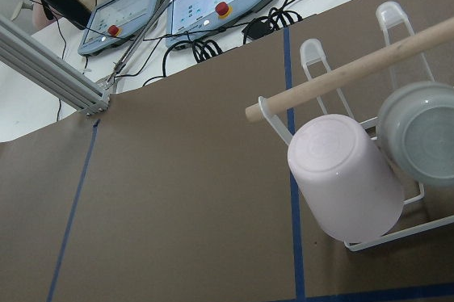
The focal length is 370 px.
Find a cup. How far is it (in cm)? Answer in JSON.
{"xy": [351, 189], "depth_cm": 24.6}
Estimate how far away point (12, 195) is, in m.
0.738
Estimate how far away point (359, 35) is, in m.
0.506
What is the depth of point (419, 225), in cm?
34.5
